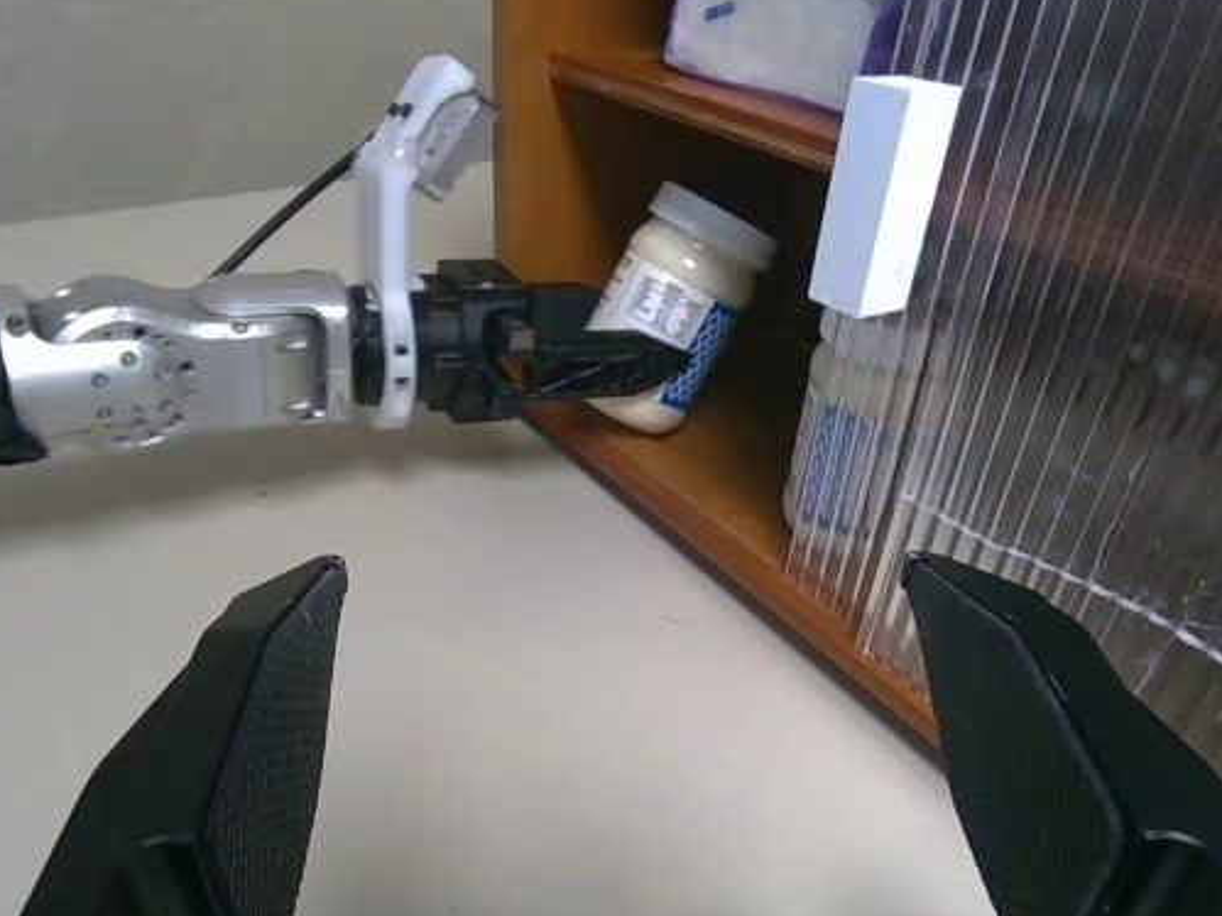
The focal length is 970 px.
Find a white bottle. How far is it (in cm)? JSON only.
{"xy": [689, 270], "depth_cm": 36.4}
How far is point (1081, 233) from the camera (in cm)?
21.2
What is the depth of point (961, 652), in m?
0.095
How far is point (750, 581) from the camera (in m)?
0.341
